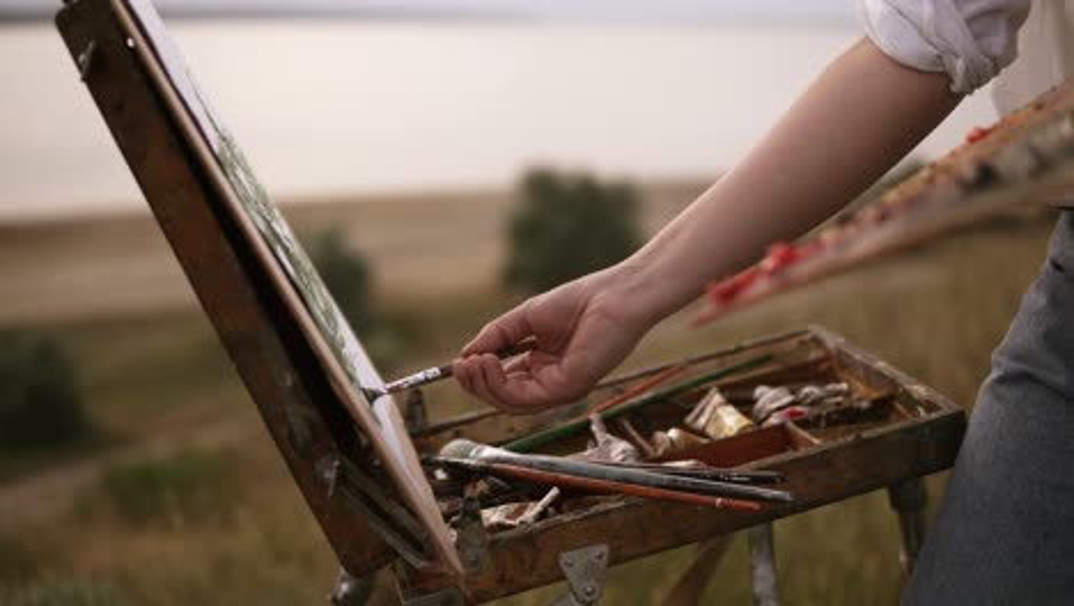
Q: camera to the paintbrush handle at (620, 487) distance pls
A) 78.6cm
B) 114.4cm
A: B)
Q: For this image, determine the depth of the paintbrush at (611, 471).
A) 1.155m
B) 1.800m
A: A)
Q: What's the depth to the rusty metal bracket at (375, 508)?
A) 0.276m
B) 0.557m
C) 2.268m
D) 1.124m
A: D)
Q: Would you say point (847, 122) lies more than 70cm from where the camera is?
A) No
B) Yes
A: B)
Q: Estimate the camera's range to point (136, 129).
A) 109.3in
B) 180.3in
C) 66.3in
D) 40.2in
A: D)
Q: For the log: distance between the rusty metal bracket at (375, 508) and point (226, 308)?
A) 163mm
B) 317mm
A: A)
